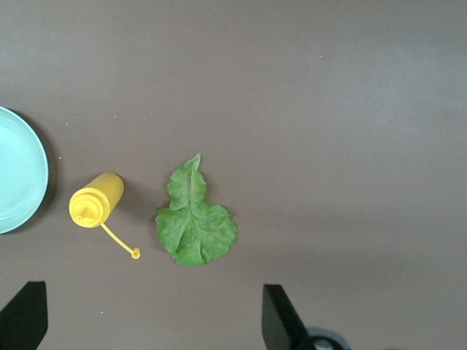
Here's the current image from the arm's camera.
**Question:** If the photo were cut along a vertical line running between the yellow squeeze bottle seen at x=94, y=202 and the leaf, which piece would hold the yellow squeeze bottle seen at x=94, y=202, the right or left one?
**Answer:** left

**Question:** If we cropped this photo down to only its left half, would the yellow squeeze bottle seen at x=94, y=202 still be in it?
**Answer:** yes

